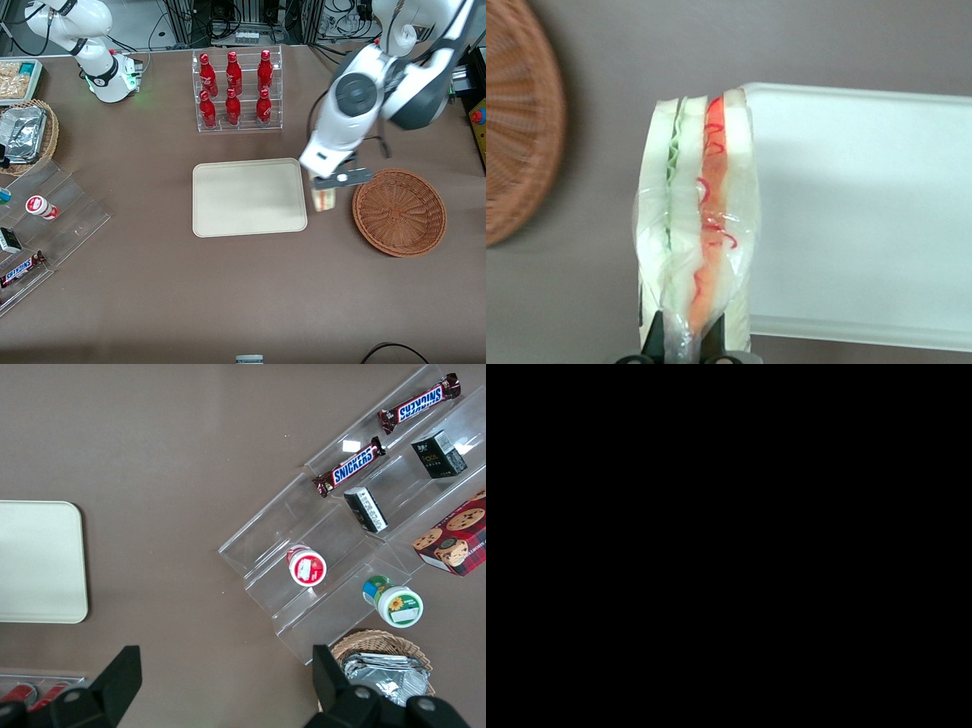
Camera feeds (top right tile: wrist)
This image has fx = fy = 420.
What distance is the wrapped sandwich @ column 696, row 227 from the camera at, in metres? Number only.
0.146
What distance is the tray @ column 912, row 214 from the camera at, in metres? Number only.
0.423
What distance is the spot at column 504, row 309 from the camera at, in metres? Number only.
0.466
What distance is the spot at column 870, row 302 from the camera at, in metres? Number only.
0.445
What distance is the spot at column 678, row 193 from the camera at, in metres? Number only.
0.151
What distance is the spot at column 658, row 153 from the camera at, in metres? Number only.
0.163
